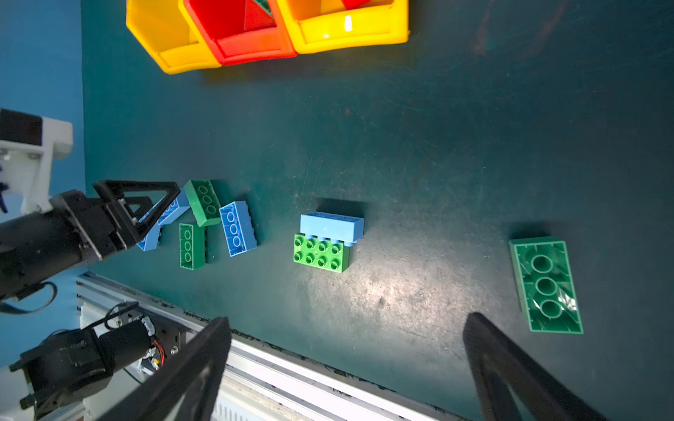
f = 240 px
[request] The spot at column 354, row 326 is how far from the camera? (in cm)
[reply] Around 26.9 cm.
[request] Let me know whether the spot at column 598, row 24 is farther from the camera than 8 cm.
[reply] yes
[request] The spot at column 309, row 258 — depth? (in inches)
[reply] Roughly 10.6 in.
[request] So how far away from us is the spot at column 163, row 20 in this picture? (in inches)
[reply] Approximately 13.2 in.
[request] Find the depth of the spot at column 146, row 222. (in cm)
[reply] Close to 25.4 cm.
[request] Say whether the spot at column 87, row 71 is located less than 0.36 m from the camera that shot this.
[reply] no
